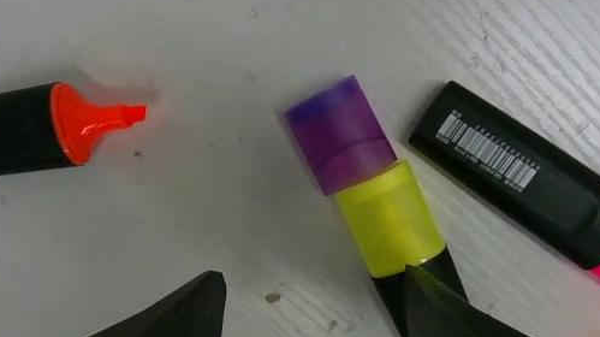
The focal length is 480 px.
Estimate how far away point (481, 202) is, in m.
0.162
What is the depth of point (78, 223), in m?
0.173
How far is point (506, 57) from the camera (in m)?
0.150
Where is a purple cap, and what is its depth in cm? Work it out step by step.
Position in the image: (334, 126)
Opposite edges: (317, 94), (363, 181)
Apparent size = √((363 - 317)² + (181 - 94)²) = 98 px
Real size ≈ 3.0 cm
Distance = focal length × real size / apparent size = 480 × 3.0 / 98 = 14.7 cm
